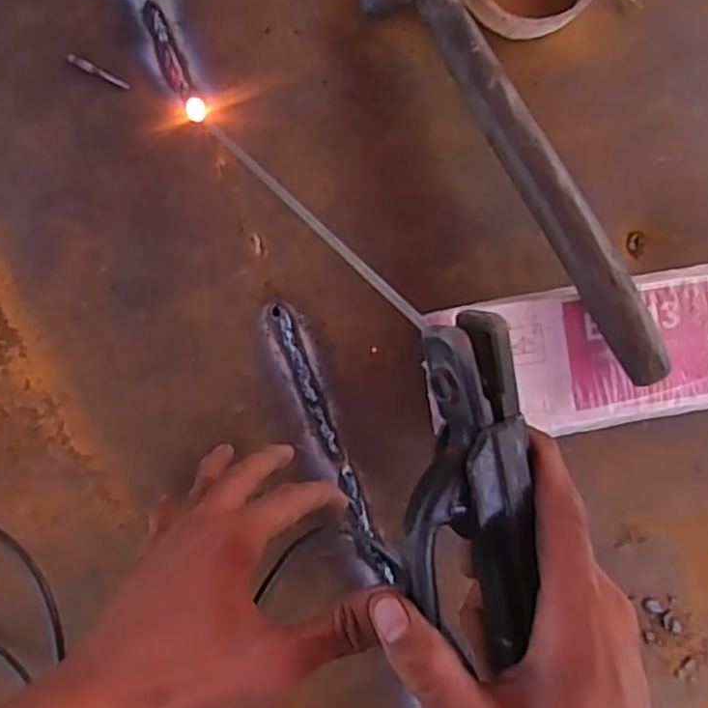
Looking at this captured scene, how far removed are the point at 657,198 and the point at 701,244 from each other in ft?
0.14

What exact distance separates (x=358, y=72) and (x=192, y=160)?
0.394ft

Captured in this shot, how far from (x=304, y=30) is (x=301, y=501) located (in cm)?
28.3

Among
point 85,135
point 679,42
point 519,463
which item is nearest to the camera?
point 519,463

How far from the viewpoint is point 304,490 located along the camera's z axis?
349 mm

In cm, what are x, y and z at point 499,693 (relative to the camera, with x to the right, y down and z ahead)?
(5.3, 12.5, 26.4)

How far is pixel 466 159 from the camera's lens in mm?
440

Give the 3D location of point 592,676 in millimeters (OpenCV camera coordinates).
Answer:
(82, 111, 249)

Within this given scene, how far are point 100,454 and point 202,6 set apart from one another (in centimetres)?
27.5

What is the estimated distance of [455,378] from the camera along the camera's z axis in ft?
0.84

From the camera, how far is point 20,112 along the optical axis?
1.259 feet

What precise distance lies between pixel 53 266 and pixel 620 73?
0.38m

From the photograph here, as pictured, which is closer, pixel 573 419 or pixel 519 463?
pixel 519 463

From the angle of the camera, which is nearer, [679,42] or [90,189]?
[90,189]

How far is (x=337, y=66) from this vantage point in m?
0.43

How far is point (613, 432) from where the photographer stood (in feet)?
1.52

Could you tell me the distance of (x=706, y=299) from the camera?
431 millimetres

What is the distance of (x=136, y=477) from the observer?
407mm

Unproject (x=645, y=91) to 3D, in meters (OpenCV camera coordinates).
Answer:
(0.188, -0.171, 0.455)

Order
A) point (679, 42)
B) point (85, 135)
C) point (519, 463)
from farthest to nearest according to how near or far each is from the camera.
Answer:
1. point (679, 42)
2. point (85, 135)
3. point (519, 463)

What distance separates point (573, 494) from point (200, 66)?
12.37 inches

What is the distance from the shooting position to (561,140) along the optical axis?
1.485 feet

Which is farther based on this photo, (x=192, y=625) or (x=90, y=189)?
(x=90, y=189)
